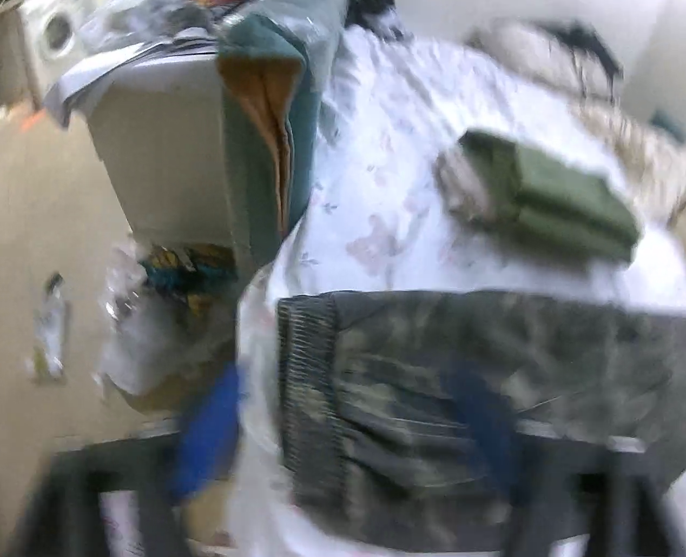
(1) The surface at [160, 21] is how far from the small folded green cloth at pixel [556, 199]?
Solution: 25.4 inches.
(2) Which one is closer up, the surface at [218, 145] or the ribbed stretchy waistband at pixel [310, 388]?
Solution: The ribbed stretchy waistband at pixel [310, 388].
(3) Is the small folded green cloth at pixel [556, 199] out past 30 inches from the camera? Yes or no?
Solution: No.
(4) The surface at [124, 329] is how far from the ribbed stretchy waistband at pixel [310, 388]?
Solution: 23.1 inches.
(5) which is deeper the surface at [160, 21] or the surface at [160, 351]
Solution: The surface at [160, 351].
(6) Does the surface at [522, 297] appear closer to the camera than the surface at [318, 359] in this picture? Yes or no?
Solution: No.
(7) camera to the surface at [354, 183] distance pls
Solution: 14.4 inches.
